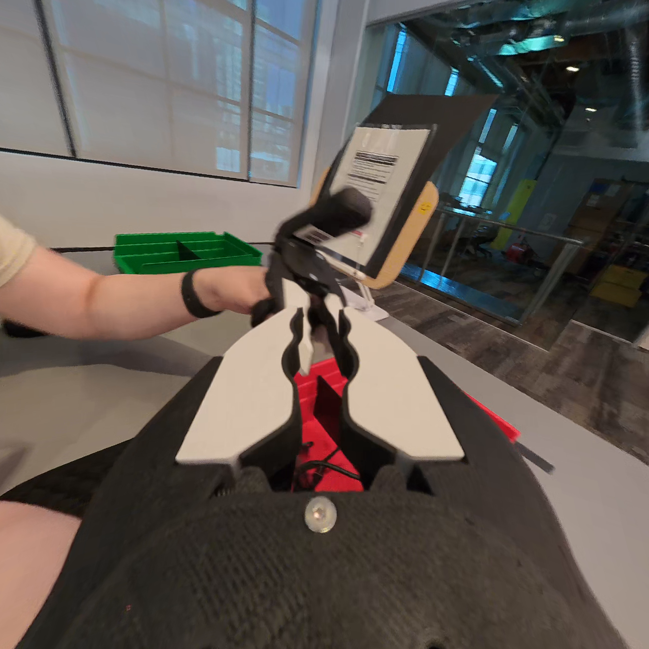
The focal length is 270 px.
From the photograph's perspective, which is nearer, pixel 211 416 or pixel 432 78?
pixel 211 416

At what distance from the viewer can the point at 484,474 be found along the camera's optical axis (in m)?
0.060

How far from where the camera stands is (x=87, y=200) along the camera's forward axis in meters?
2.337

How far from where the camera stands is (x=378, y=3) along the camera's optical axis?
8.820ft

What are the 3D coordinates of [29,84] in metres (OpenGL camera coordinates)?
(-2.071, 1.684, -1.912)

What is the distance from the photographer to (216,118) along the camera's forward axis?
2721mm

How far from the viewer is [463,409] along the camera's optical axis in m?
0.075

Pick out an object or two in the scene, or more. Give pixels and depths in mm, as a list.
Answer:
- stand (379, 196): 591 mm
- green tray (186, 251): 716 mm

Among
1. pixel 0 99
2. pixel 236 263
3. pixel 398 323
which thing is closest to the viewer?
pixel 236 263

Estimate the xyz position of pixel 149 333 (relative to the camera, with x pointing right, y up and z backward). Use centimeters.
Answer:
(-24.2, -1.2, -37.5)

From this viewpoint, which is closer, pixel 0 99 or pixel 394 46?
pixel 0 99

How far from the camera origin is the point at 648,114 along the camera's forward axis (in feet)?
12.475

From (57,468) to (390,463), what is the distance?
1.240 ft

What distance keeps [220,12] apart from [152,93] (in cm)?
93.6

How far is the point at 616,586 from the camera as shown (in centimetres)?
29.0

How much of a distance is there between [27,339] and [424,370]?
0.641 m

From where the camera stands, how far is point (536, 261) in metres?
4.429

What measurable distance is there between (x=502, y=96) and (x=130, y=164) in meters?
5.977
